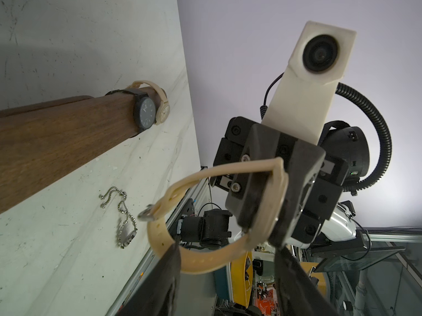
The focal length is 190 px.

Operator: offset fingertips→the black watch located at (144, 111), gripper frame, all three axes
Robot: left: 4.4 in, up: 0.8 in and forward: 6.8 in
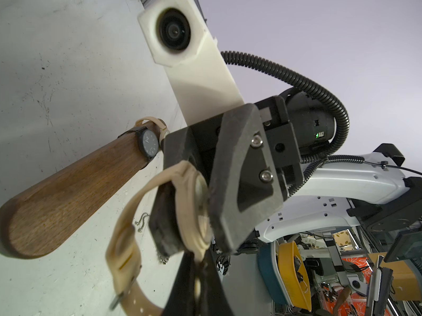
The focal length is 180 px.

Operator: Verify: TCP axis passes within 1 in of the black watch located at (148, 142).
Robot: no
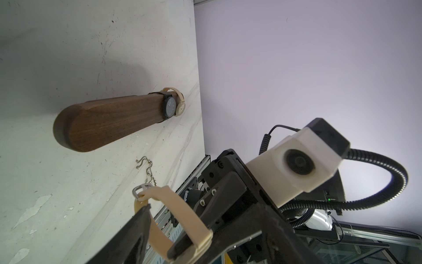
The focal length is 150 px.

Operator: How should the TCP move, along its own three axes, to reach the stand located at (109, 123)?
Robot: left: 4.8 in, up: 0.4 in and forward: 4.2 in
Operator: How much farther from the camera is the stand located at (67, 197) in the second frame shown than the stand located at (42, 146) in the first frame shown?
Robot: 1.1 in
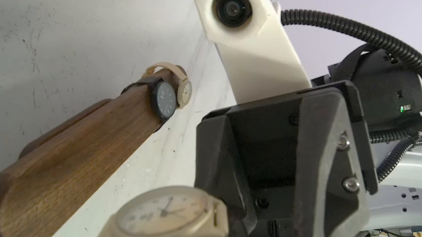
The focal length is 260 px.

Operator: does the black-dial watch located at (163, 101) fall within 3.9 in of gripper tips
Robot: no
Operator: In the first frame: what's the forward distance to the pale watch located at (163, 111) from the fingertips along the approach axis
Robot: approx. 8.5 in
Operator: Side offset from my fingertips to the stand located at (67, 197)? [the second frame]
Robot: left: 4.6 in
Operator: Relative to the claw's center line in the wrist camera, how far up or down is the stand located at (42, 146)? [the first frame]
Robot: up: 1.2 in
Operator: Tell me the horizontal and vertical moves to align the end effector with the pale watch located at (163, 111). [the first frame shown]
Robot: left: 4.0 in and up: 0.3 in
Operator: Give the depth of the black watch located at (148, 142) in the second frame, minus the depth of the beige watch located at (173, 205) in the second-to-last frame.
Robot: 6.4 in
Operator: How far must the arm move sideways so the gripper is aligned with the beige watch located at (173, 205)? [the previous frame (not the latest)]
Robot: left: 1.0 in
